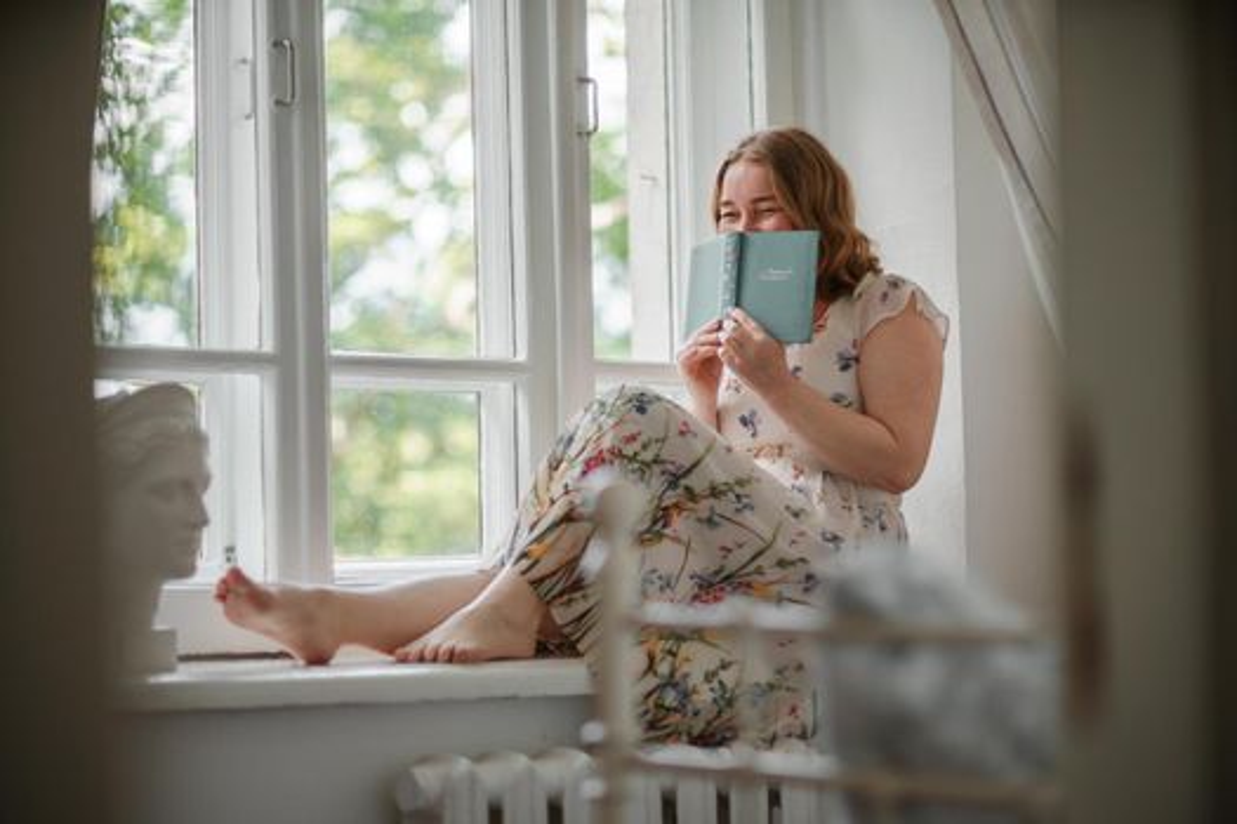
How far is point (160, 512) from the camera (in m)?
1.56
